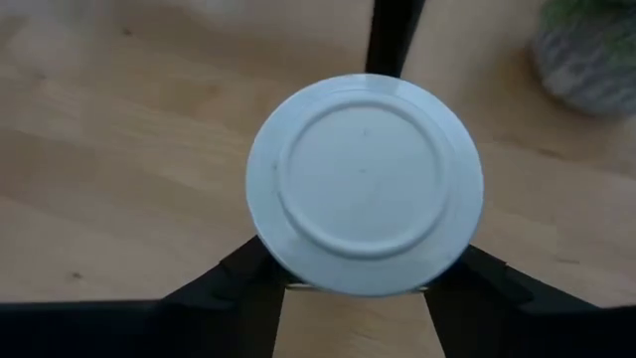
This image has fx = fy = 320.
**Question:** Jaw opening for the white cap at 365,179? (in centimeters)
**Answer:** about 5.1 centimeters

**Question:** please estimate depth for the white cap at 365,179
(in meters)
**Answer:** about 0.066 meters

